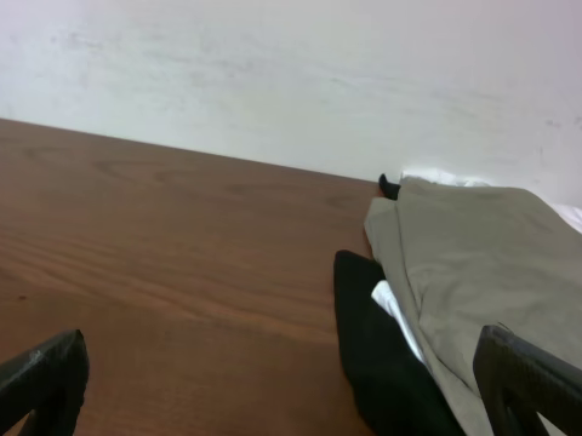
distance from camera to the spot at pixel x=307, y=49 in m? -> 0.529 m
From this vantage point, how far off is the black garment at x=378, y=353 in m? -> 0.314 m
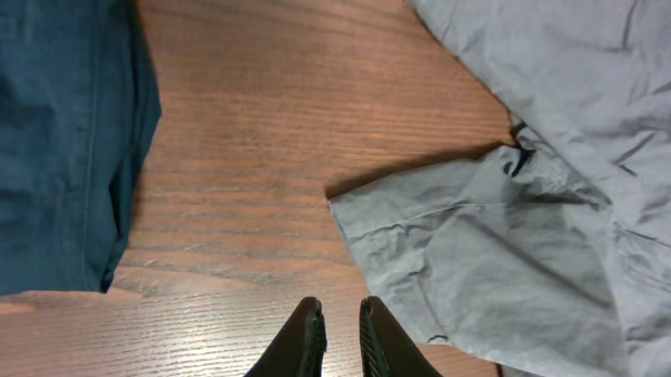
distance from camera to the wooden table at x=263, y=157 in m? -> 0.261 m
From this vantage point, how far off is the leg hem at x=427, y=211 in m? -> 0.277 m
